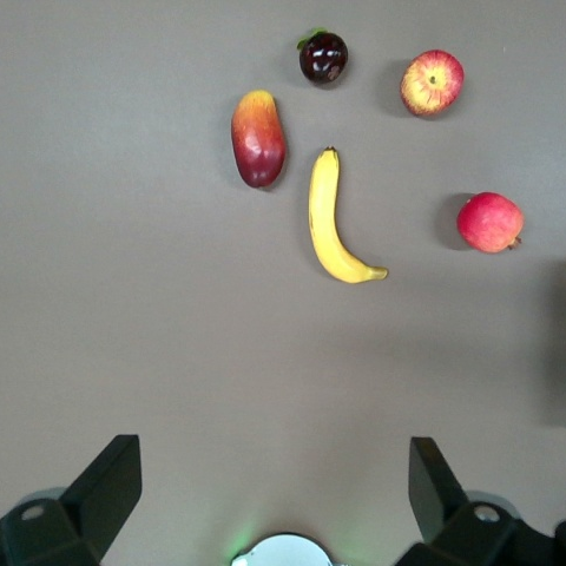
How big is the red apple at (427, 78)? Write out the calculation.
Physical span ≈ 6.9 cm
Endpoints: (411, 62), (452, 103)
Span in the image = √((452 − 411)² + (103 − 62)²) = 58 px
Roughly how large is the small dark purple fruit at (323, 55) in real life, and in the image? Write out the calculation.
Physical span ≈ 5.9 cm
Endpoints: (303, 72), (342, 40)
Span in the image = √((342 − 303)² + (72 − 40)²) = 50 px
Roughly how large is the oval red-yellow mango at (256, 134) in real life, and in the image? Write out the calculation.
Physical span ≈ 11.8 cm
Endpoints: (249, 92), (266, 185)
Span in the image = √((266 − 249)² + (185 − 92)²) = 95 px
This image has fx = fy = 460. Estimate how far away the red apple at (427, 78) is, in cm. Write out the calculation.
Distance from the camera = focal length × physical span / span in the image = 460 × 6.9 / 58 = 54.7 cm
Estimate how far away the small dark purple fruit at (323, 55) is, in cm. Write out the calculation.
Distance from the camera = focal length × physical span / span in the image = 460 × 5.9 / 50 = 54.3 cm
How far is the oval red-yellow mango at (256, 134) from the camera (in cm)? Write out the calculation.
Distance from the camera = focal length × physical span / span in the image = 460 × 11.8 / 95 = 57.1 cm
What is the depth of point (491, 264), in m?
0.644
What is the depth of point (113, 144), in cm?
63.8
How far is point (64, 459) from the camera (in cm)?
73.9
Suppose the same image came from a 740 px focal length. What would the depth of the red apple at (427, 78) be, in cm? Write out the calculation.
Distance from the camera = focal length × physical span / span in the image = 740 × 6.9 / 58 = 88.0 cm
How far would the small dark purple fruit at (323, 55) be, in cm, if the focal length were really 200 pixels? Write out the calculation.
Distance from the camera = focal length × physical span / span in the image = 200 × 5.9 / 50 = 23.6 cm
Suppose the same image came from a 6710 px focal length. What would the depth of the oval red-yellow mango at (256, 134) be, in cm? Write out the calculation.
Distance from the camera = focal length × physical span / span in the image = 6710 × 11.8 / 95 = 833.5 cm
